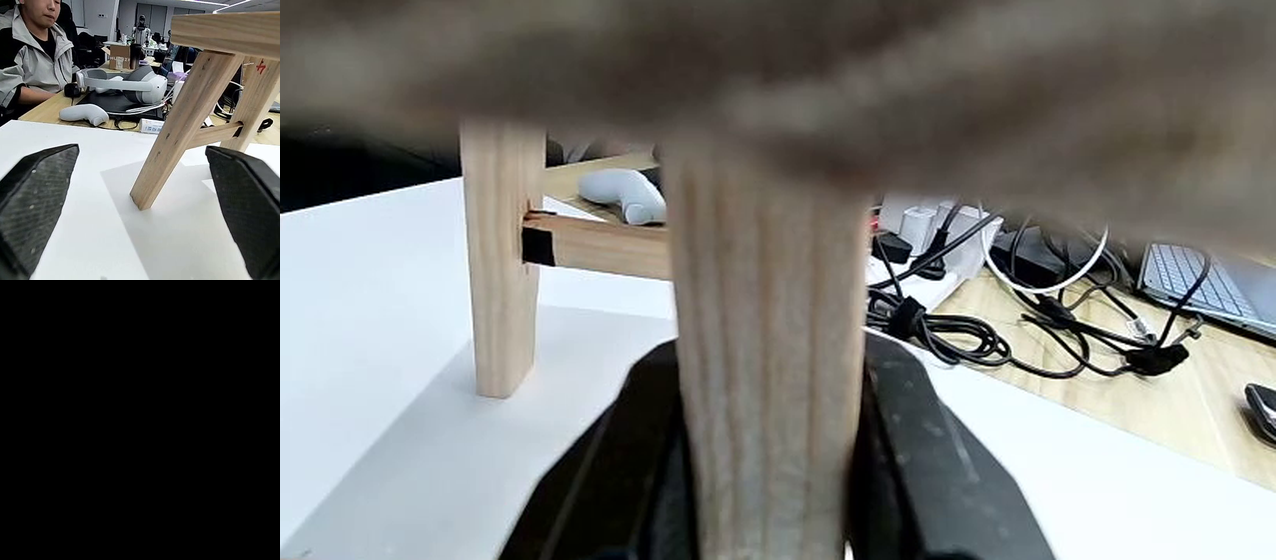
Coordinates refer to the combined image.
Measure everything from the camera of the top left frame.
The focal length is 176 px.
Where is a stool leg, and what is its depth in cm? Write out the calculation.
Position in the image: (182, 125)
Endpoints: (166, 117), (195, 134)
Apparent size = sqrt((195 - 166)^2 + (134 - 117)^2) = 34 px
True size ≈ 3.7 cm
Distance = focal length * true size / apparent size = 176 * 3.7 / 34 = 19.2 cm
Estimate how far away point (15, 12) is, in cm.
75.9
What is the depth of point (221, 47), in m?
0.13
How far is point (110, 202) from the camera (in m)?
0.25
